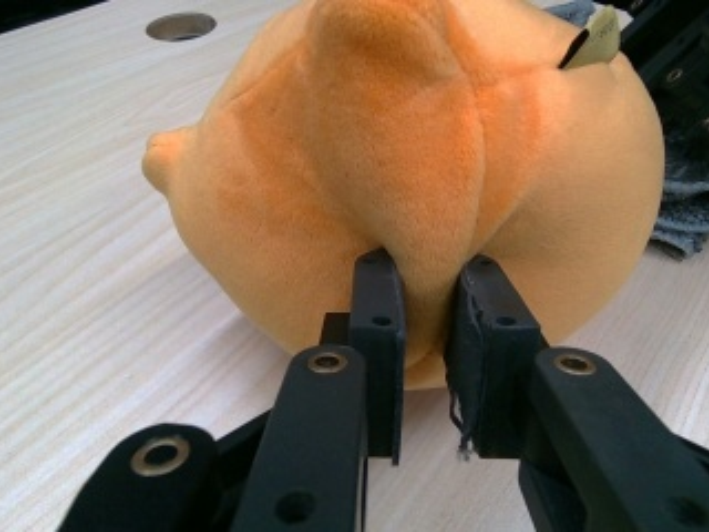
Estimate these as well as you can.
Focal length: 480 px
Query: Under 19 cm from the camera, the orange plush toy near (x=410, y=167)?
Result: Yes.
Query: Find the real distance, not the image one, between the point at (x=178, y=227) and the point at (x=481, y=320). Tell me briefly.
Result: My estimate is 9.5 cm.
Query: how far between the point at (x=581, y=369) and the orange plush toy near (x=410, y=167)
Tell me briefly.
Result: ~5.5 cm
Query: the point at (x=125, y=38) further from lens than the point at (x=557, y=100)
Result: Yes.
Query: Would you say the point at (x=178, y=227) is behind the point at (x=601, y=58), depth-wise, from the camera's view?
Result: Yes.
